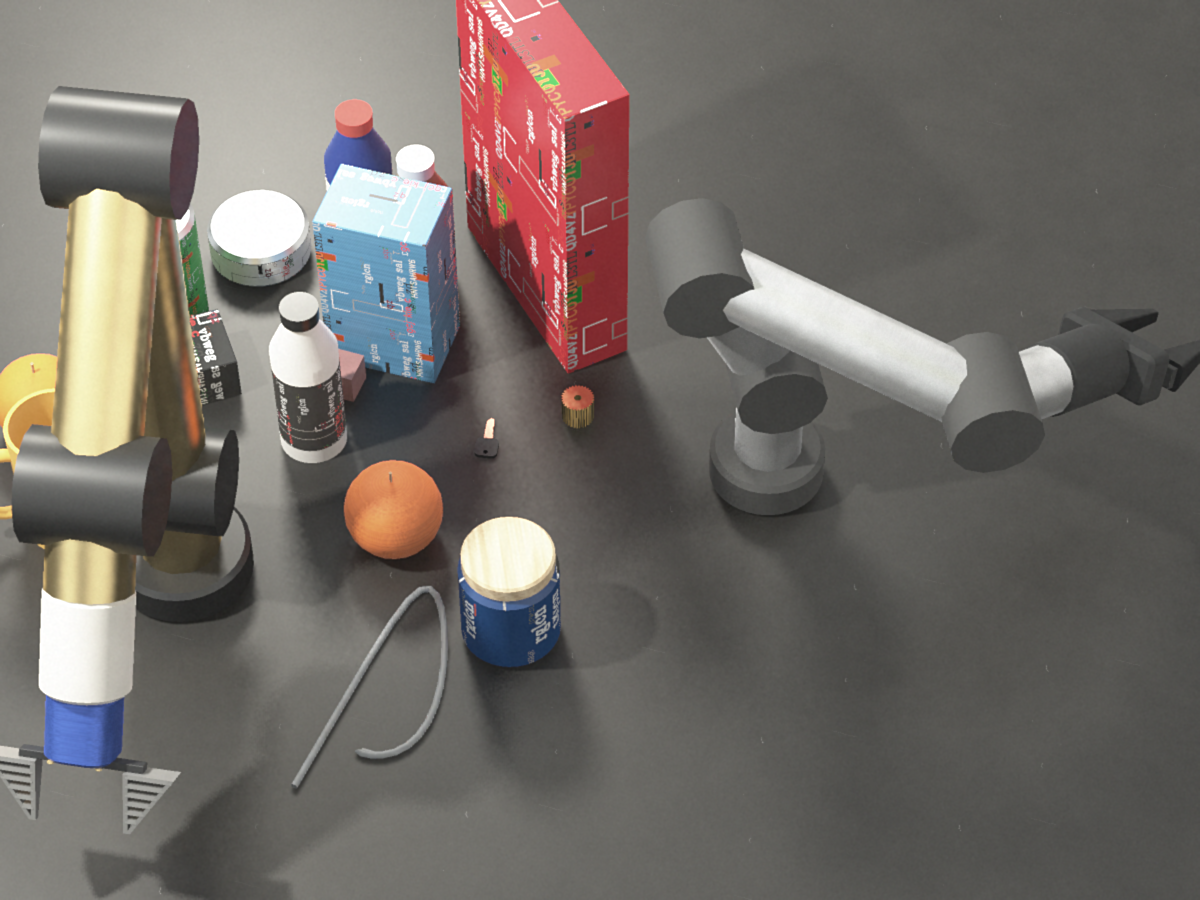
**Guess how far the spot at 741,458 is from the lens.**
239 centimetres

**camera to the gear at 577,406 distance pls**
244 centimetres

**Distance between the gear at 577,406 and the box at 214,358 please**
29 centimetres

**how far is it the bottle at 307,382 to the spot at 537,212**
23 centimetres

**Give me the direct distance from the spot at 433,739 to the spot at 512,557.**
15 centimetres

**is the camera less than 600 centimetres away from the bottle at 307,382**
Yes

